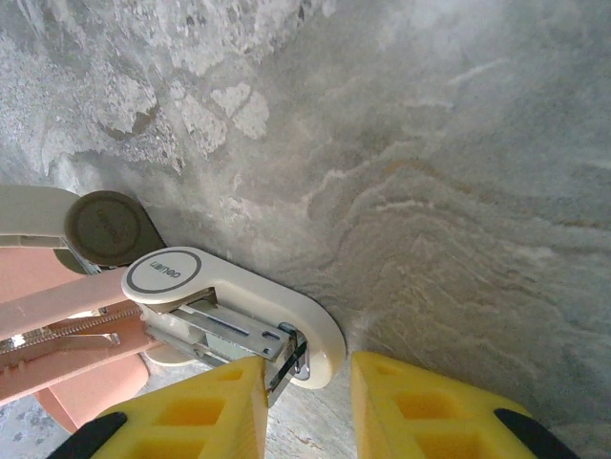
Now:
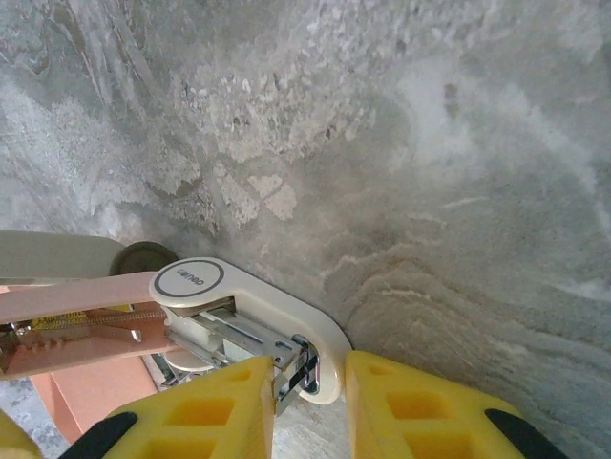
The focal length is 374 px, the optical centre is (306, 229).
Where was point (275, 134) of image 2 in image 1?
[237, 28]
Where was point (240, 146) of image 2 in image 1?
[197, 54]
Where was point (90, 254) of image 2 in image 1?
[38, 207]
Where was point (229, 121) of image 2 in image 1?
[182, 23]
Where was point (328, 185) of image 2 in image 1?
[306, 84]
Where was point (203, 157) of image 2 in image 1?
[157, 77]
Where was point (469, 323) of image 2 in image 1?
[482, 230]
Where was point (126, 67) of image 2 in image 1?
out of view
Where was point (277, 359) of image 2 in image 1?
moved
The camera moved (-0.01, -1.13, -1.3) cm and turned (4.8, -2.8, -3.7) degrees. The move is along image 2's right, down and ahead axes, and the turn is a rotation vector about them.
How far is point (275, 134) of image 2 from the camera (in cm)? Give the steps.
Match in image 1: (237, 28)
Lens distortion: small
Corrected for the turn = (237, 28) rotated by (-4.8, 2.8, 3.7) degrees = (270, 65)
Shift in y = 65 - 134 = -69 px
Pixels from centre = 65 - 229 = -164 px
Depth = (focal length * move down - pixels from centre * move ahead) / shift = (374 * (-1.13) - (-164) * (-1.3)) / (-69) = (-422.62 - 213.2) / (-69) = -635.82 / (-69) = 9.2 cm
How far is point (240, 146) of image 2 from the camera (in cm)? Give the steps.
Match in image 1: (197, 54)
Lens distortion: small
Corrected for the turn = (197, 54) rotated by (-4.8, 2.8, 3.7) degrees = (230, 87)
Shift in y = 87 - 146 = -59 px
Pixels from centre = 87 - 229 = -142 px
Depth = (focal length * move down - pixels from centre * move ahead) / shift = (374 * (-1.13) - (-142) * (-1.3)) / (-59) = (-422.62 - 184.6) / (-59) = -607.22 / (-59) = 10.3 cm
